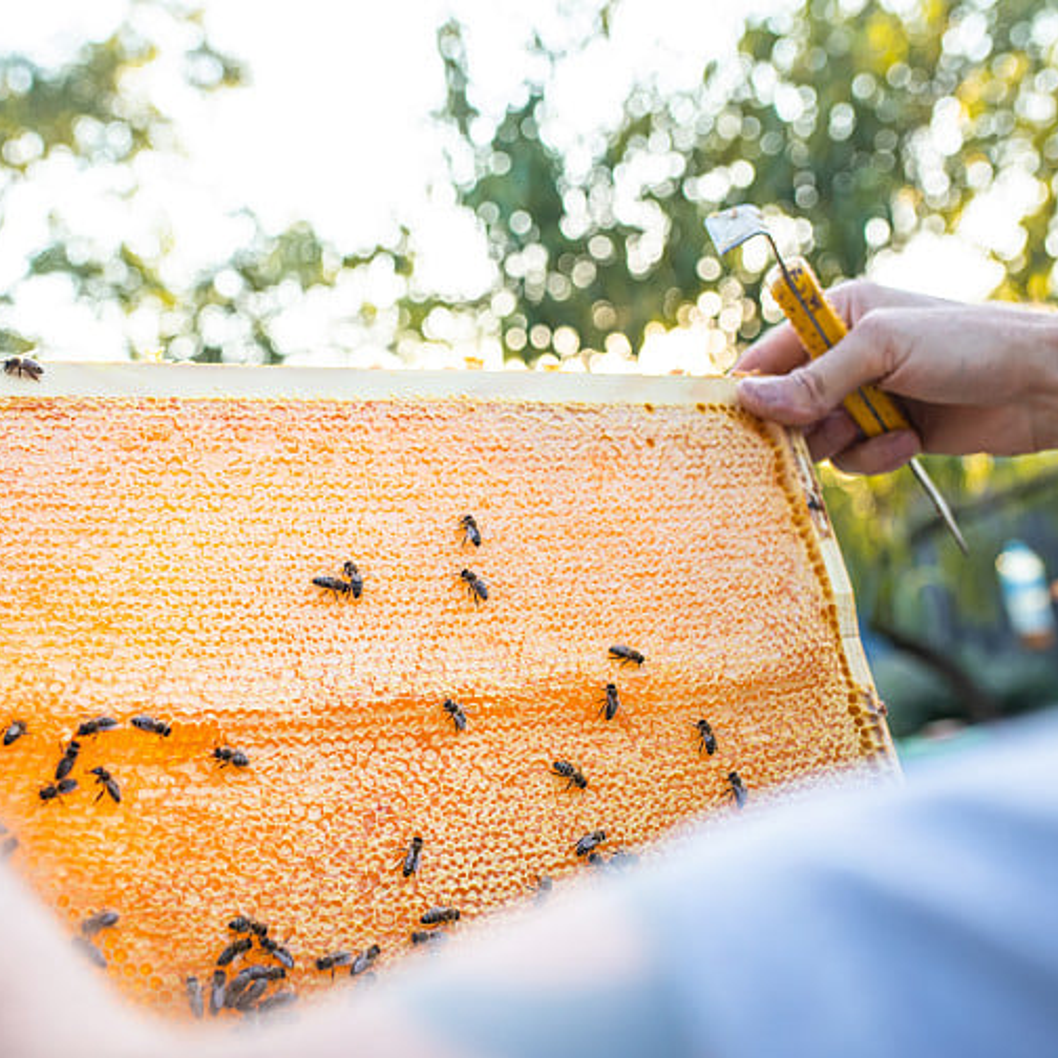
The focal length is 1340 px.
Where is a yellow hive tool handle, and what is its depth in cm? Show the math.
Position in the image: (823, 336)
Edge pixels: (779, 263), (889, 431)
Apparent span = sqrt((889 - 779)^2 + (431 - 263)^2) = 201 px
Actual span: about 8.5 cm
Depth = focal length * actual span / apparent span = 1340 * 8.5 / 201 = 56.7 cm
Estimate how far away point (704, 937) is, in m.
0.215
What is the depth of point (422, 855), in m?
0.437
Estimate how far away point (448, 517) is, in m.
0.493
